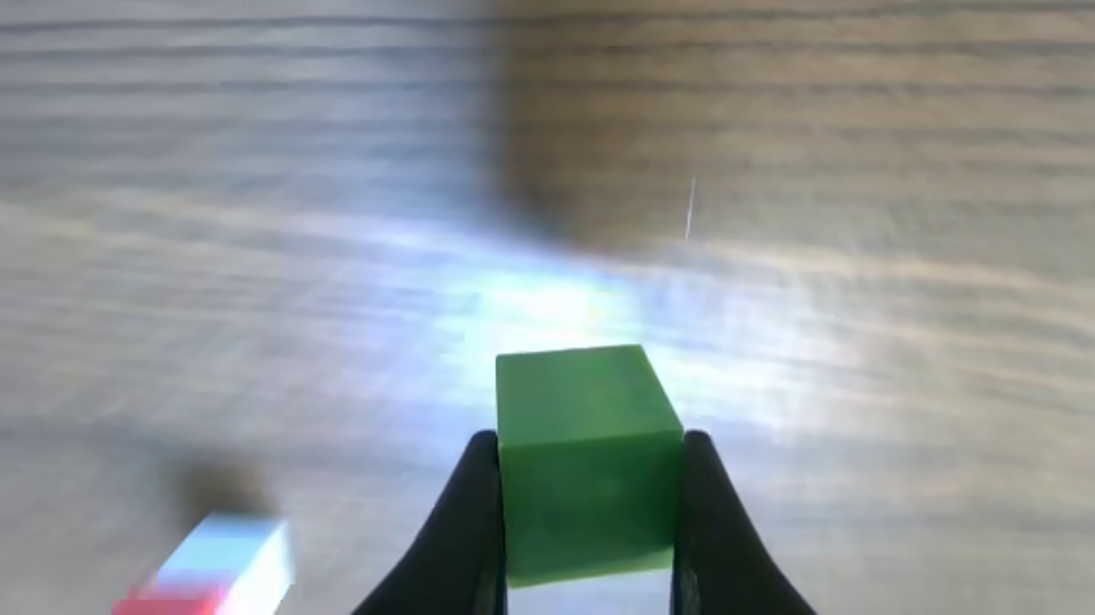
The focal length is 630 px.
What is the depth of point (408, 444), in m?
0.18
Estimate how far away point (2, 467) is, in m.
0.19
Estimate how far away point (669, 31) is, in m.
0.14
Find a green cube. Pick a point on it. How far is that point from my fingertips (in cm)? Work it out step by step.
Where the fingertips would meet: pixel (587, 468), depth ≈ 9.9 cm
Green cube: pixel (590, 429), depth ≈ 8.6 cm
Forward = object depth - fingertip depth = 8.6 - 9.9 = -1.3 cm
Right of the fingertips ≈ 0.0 cm
Down from the fingertips ≈ -1.0 cm
Total distance = √(forward² + right² + down²) = √((-1.3)² + 0.0² + (-1.0)²) = 1.6 cm
